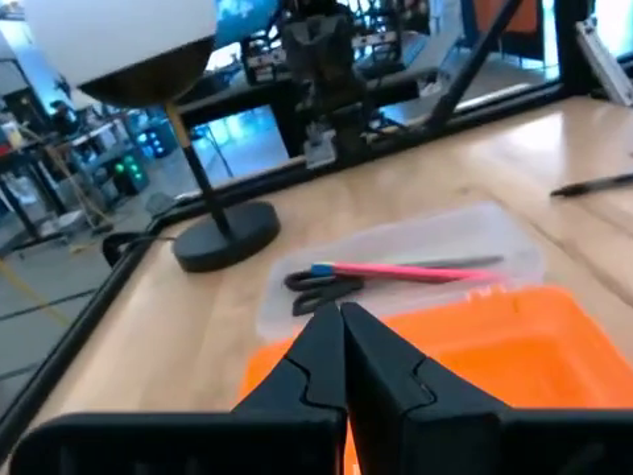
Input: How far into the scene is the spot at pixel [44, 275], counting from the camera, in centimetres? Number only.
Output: 358.6
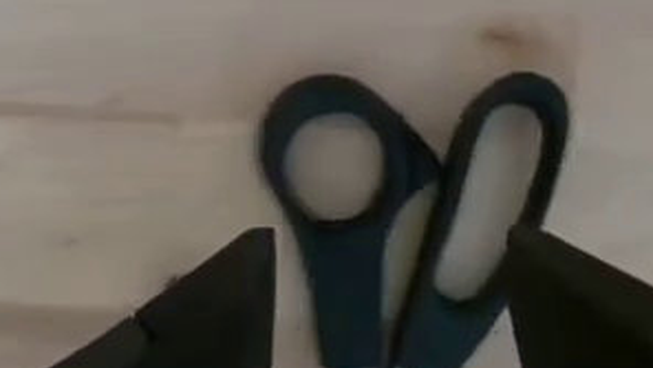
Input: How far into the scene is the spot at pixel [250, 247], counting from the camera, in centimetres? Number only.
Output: 9.7
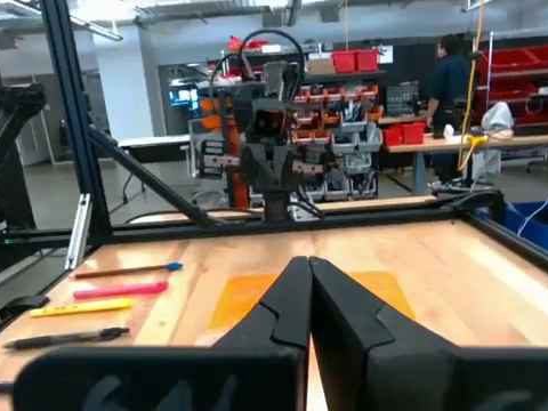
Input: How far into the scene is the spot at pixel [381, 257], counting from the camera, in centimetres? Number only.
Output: 58.8
